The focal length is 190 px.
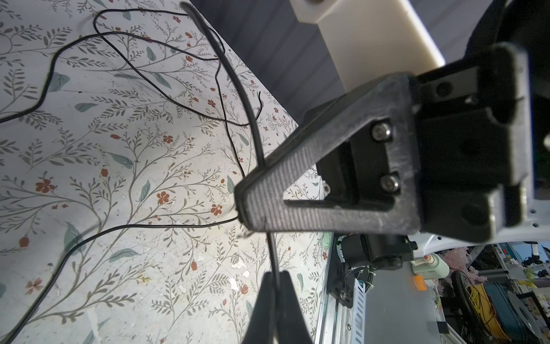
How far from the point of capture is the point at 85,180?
0.712 feet

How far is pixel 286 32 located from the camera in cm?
51.7

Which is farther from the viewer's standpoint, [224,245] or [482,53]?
[224,245]

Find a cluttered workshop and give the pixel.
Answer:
[476,283]

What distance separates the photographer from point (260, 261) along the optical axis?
31.3cm

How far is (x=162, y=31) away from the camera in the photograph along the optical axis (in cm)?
38.9

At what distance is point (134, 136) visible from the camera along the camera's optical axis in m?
0.27

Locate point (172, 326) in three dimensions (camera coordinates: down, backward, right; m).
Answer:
(0.159, -0.212, -0.113)

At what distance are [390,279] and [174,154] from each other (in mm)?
615

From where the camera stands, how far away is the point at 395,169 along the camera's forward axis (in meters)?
0.08

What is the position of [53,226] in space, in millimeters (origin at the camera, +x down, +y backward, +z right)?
(49, -188, -216)

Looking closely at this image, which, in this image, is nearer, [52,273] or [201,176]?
[52,273]

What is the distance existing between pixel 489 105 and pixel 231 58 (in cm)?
53.4

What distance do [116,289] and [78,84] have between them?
0.808ft

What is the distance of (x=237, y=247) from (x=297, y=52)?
49.6 centimetres

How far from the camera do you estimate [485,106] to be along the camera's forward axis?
0.07 meters

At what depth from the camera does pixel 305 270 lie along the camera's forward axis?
36.4 cm

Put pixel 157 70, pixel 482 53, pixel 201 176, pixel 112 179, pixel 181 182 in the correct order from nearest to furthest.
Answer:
pixel 482 53
pixel 112 179
pixel 181 182
pixel 201 176
pixel 157 70
